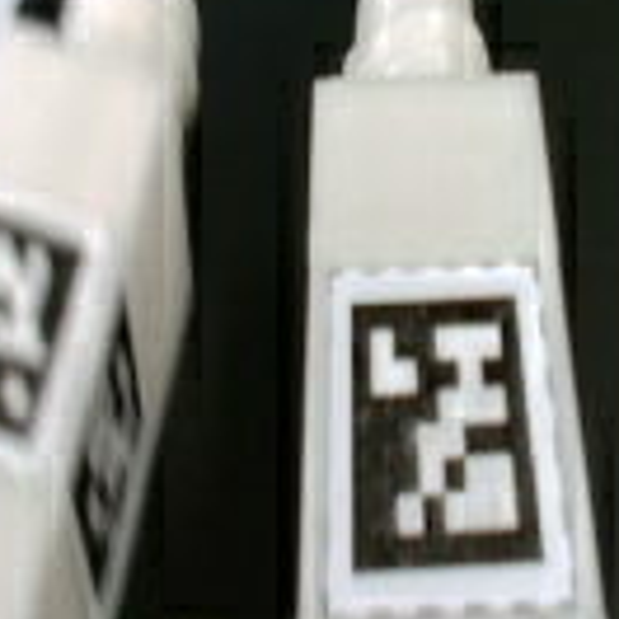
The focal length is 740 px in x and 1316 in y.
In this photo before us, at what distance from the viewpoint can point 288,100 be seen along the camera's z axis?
0.169 metres

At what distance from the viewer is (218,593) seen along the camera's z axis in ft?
0.414

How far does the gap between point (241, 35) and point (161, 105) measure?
0.057 metres

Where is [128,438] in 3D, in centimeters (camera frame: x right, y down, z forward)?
(-2.8, 1.1, 12.1)

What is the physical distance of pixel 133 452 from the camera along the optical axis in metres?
0.124

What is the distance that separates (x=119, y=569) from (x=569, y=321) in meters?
0.090

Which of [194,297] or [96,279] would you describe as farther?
[194,297]

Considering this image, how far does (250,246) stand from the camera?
15.4 cm

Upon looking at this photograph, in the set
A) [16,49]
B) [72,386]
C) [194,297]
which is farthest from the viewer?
[194,297]

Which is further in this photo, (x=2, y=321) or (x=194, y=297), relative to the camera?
(x=194, y=297)

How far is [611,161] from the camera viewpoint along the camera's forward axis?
16.6 centimetres

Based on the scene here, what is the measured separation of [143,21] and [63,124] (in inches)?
0.92

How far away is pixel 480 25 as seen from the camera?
0.182 meters

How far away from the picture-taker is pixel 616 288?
15.2 cm

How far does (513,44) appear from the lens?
180 mm

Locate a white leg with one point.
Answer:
(443, 344)

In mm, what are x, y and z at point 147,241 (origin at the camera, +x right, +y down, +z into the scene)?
(-25, -6, 120)
